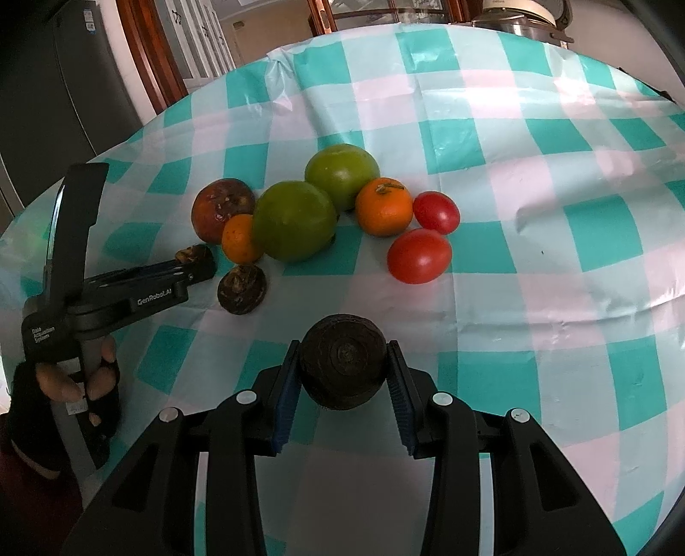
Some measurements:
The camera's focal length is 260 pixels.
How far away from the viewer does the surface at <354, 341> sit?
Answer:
approximately 0.103 m
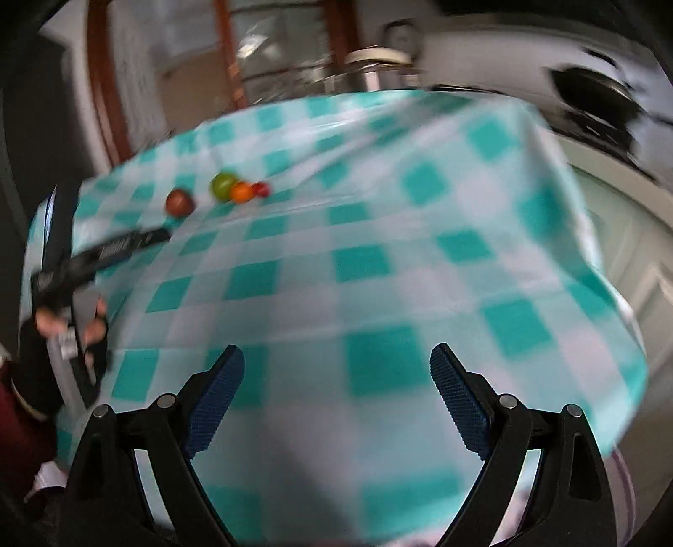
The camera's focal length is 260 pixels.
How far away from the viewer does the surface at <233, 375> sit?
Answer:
approximately 0.094 m
